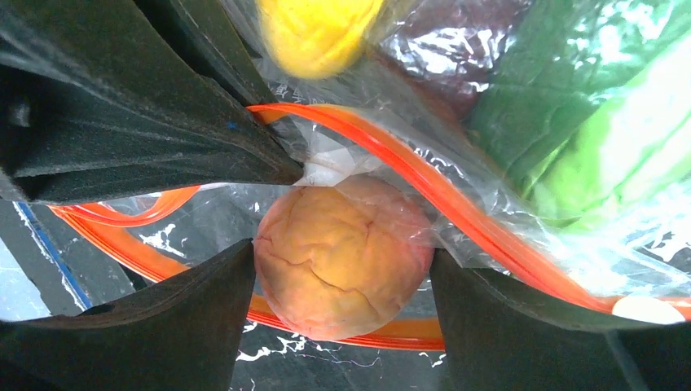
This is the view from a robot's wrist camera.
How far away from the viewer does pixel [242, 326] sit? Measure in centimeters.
It's 13cm away.
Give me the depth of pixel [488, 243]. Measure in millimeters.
The camera is 93mm from pixel [488, 243].
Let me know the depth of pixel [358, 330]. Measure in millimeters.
119mm.
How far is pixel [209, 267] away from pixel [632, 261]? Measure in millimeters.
The distance is about 151mm.
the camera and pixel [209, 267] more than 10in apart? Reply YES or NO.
NO
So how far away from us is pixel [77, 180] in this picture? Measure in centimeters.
Depth: 10cm.
